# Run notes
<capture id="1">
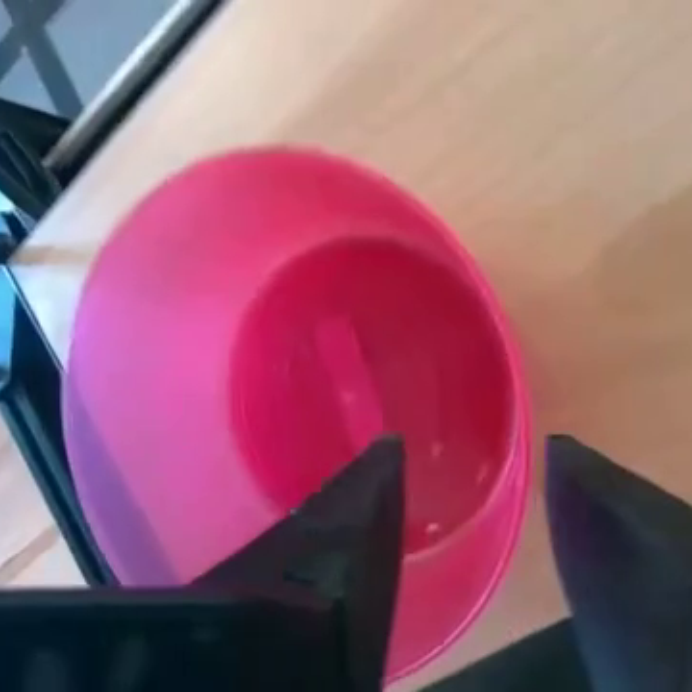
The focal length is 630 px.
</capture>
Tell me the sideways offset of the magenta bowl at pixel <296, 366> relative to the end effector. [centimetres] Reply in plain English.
Just about 4.8 cm left.
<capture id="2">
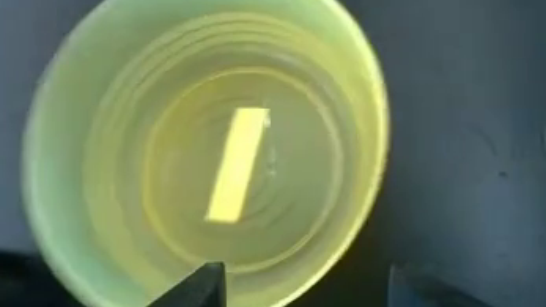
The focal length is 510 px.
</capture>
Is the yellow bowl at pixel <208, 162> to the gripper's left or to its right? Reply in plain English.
left
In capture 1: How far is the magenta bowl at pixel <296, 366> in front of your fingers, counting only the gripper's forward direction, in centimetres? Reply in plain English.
Approximately 8.1 cm.
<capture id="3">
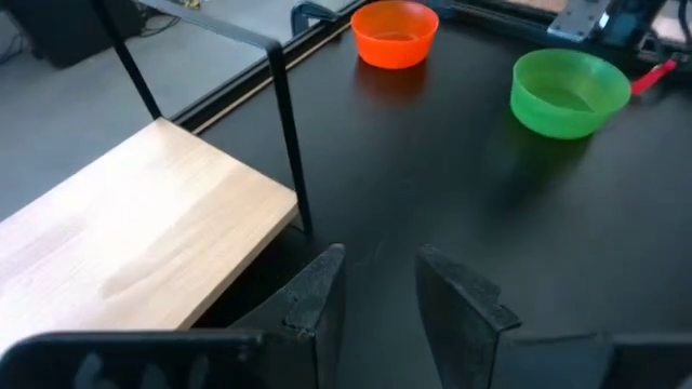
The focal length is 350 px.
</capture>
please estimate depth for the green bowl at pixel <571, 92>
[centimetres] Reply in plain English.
I'd say 43.4 cm.
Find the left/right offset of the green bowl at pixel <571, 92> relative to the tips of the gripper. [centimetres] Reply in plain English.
Just about 26.6 cm right.
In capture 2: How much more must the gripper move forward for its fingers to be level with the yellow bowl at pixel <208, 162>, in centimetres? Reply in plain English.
10.4 cm more.
